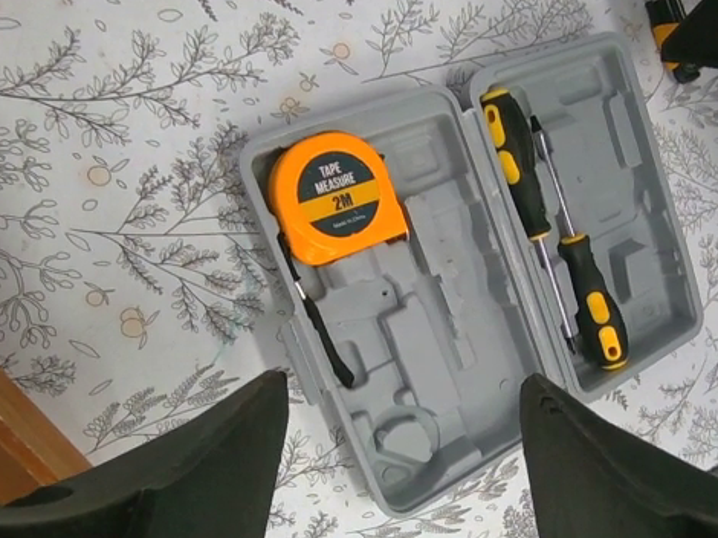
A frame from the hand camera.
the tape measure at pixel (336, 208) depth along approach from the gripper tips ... 13.5cm
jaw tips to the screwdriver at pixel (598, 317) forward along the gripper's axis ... 13.8cm
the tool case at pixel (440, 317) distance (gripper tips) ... 17.6cm
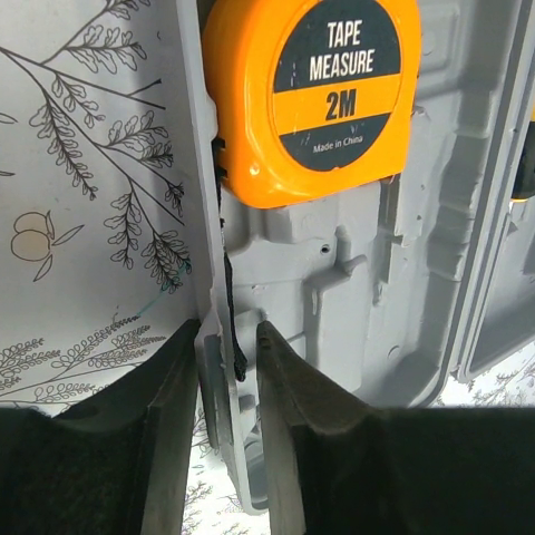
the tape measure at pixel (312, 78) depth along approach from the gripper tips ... 1.8cm
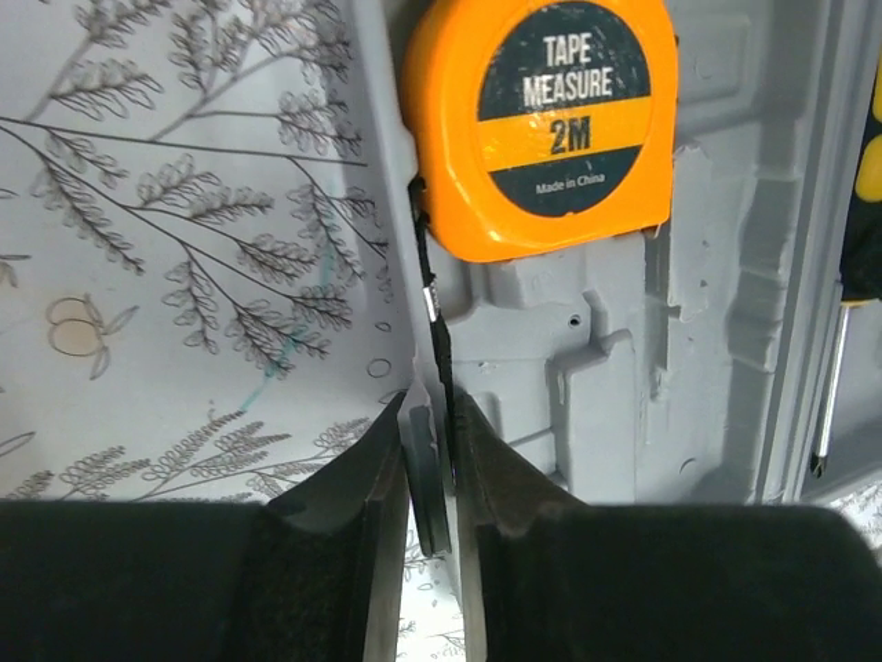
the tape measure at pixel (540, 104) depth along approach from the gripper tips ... 1.7cm
